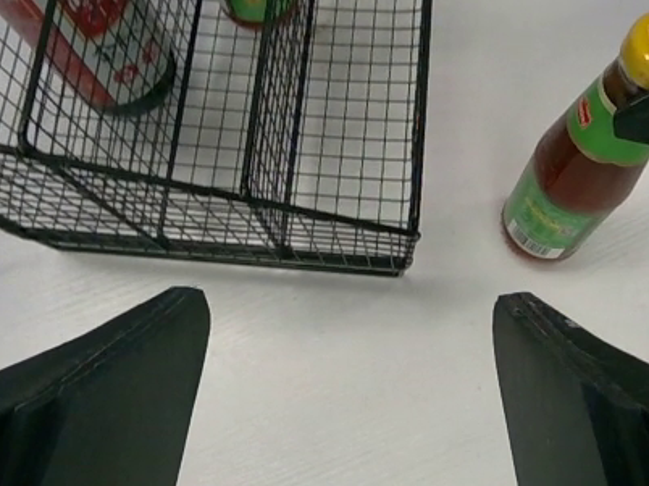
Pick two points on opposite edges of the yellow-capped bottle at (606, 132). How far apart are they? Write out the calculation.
True size ≈ 4.0 cm
Endpoints: (569, 108), (647, 160)
Size in pixels = √((647 − 569)² + (160 − 108)²) = 94 px
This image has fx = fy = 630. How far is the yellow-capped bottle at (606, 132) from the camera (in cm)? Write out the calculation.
Depth = focal length × true size / size in pixels = 630 × 4.0 / 94 = 26.8 cm
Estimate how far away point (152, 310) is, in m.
0.122
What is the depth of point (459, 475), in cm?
37.1
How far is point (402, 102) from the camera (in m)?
0.430
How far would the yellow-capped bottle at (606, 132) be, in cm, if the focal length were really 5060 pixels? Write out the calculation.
Depth = focal length × true size / size in pixels = 5060 × 4.0 / 94 = 215.3 cm
